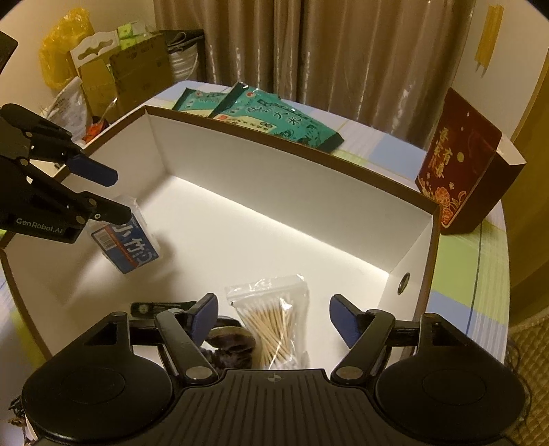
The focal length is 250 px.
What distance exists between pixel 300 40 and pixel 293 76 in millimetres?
204

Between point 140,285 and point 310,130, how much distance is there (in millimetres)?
317

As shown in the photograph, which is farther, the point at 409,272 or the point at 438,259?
the point at 438,259

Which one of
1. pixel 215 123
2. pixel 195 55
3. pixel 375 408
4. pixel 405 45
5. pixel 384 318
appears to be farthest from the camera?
pixel 195 55

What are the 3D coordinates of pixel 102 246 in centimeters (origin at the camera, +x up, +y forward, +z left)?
(-0.7, 20.9, 16.2)

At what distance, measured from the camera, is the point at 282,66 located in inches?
43.78

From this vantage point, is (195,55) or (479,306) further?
(195,55)

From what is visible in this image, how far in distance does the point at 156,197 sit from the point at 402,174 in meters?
0.360

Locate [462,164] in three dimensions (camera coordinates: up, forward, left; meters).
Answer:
(0.086, 0.226, -0.219)

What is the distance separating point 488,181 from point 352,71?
1109mm

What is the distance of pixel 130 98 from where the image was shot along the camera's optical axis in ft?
2.975

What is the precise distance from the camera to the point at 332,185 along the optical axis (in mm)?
212

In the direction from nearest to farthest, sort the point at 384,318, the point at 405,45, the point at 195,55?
the point at 384,318
the point at 405,45
the point at 195,55

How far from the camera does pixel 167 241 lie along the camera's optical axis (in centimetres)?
28.2

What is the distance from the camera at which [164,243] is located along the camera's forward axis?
28.1 centimetres

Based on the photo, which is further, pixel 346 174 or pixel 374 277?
pixel 374 277

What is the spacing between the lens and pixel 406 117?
103.8 centimetres

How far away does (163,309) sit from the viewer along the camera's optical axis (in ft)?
0.744

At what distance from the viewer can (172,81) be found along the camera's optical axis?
111.6 centimetres

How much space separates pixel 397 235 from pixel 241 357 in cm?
16.8

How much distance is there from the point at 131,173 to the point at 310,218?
22.9cm

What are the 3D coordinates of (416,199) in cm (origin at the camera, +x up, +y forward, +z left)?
(3.1, 17.4, -11.1)

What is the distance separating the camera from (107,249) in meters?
0.215
